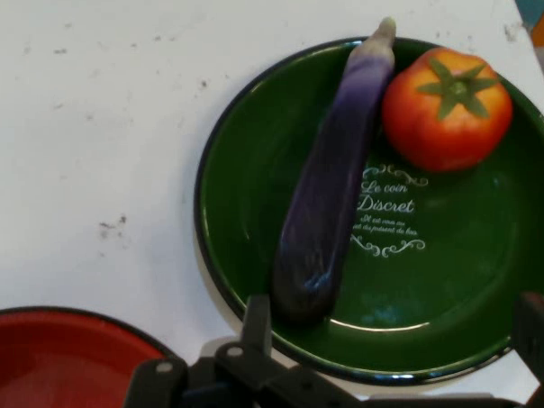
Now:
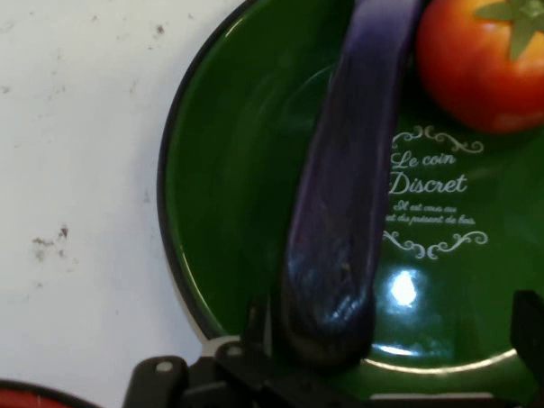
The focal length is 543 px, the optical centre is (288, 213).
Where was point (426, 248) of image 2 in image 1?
[381, 249]
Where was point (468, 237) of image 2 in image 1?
[412, 243]
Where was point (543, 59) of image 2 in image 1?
[462, 121]
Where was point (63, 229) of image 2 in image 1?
[123, 217]
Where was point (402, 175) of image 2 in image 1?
[368, 197]
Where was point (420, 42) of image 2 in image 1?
[383, 105]
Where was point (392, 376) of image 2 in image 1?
[350, 332]
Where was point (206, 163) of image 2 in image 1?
[229, 177]
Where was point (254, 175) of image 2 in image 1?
[262, 189]
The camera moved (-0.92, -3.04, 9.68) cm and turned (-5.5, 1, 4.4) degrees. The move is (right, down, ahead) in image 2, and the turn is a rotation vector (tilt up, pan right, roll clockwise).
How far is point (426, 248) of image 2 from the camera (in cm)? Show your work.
Match in image 1: (381, 249)
Lens distortion: small
Without the rotation = (381, 249) rotated by (5.5, -1, -4.4) degrees = (372, 190)
Shift in y = 190 − 248 = -58 px
Pixels from centre = 190 − 213 = -23 px
Depth = (focal length × move down − pixels from centre × move ahead) ÷ shift = (543 × (-3.04) − (-23) × 9.68) ÷ (-58) = (-1650.72 − (-222.64)) ÷ (-58) = -1428.08 ÷ (-58) = 24.6 cm
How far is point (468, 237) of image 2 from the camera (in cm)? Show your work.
Match in image 1: (412, 243)
Lens distortion: small
Without the rotation = (412, 243) rotated by (5.5, -1, -4.4) degrees = (402, 182)
Shift in x = 402 − 468 = -66 px
Pixels from centre = 402 − 288 = 114 px
Depth = (focal length × move right − pixels from centre × move ahead) ÷ shift = (543 × (-0.92) − 114 × 9.68) ÷ (-66) = (-499.56 − 1103.52) ÷ (-66) = -1603.08 ÷ (-66) = 24.3 cm
